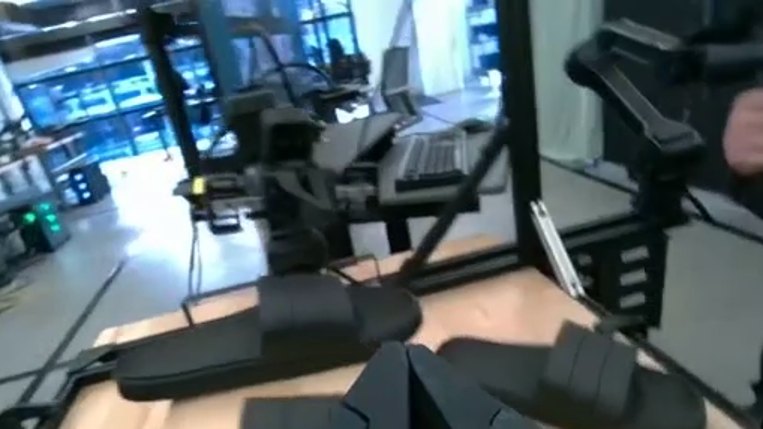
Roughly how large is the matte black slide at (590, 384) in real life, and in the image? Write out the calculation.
Actual size ≈ 25.0 cm
Edge pixels: (460, 339), (705, 424)
Size in the image = √((705 - 460)² + (424 - 339)²) = 259 px
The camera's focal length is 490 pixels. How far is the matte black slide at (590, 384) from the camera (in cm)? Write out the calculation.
Depth = focal length · actual size / size in the image = 490 · 25.0 / 259 = 47.3 cm
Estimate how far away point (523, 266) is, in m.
0.775
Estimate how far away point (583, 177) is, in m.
3.534
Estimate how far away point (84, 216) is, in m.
4.839
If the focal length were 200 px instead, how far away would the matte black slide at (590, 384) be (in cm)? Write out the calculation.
Depth = focal length · actual size / size in the image = 200 · 25.0 / 259 = 19.3 cm
